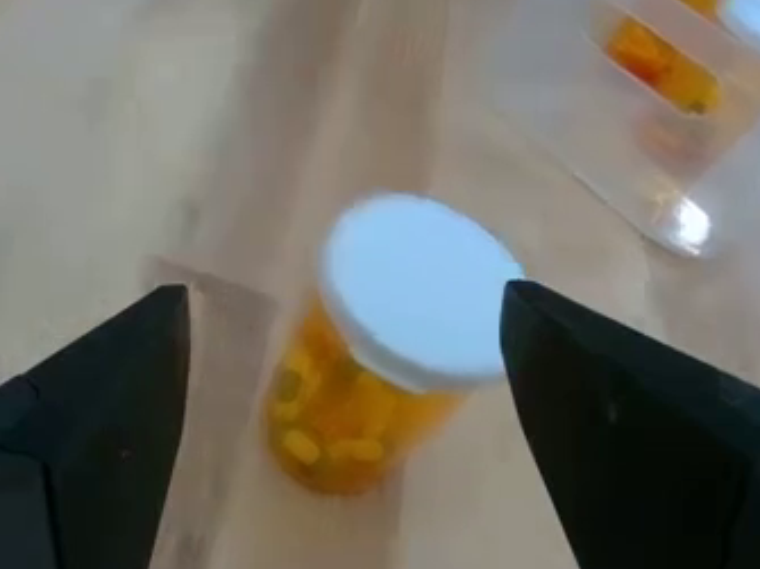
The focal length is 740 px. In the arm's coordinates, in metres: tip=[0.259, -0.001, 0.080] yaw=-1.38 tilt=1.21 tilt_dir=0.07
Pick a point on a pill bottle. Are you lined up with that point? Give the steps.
Pill bottle: pixel (389, 354)
Spot straight below the gripper: (209, 559)
Error right in the image ≈ 0.018 m
Error up in the image ≈ 0.015 m
Image right, in the arm's axes = (cos(yaw), sin(yaw)) = (cos(-1.38), sin(-1.38)) = (0.190, -0.982)
Image up, in the arm's axes = (-sin(yaw), cos(yaw)) = (0.982, 0.190)
Move = error right × image right + error up × image up = 0.018 × (0.190, -0.982) + 0.015 × (0.982, 0.190) = (0.018, -0.015) m
Goal = tip + move = (0.259, -0.001) + (0.018, -0.015) = (0.277, -0.016) m
Length of the move = √(0.018² + (-0.015)²) = 0.023 m
Lined up (within 0.02 m)? 0.023 ≥ 0.02, so no
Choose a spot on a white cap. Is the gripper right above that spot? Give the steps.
White cap: pixel (420, 268)
Spot straight below the gripper: (209, 559)
Error right in the image ≈ 0.025 m
Error up in the image ≈ 0.036 m
Image right, in the arm's axes = (cos(yaw), sin(yaw)) = (cos(-1.38), sin(-1.38)) = (0.190, -0.982)
Image up, in the arm's axes = (-sin(yaw), cos(yaw)) = (0.982, 0.190)
Move = error right × image right + error up × image up = 0.025 × (0.190, -0.982) + 0.036 × (0.982, 0.190) = (0.040, -0.018) m
Goal = tip + move = (0.259, -0.001) + (0.040, -0.018) = (0.299, -0.019) m
Length of the move = √(0.040² + (-0.018)²) = 0.044 m
Lined up (within 0.02 m)? 0.044 ≥ 0.02, so no
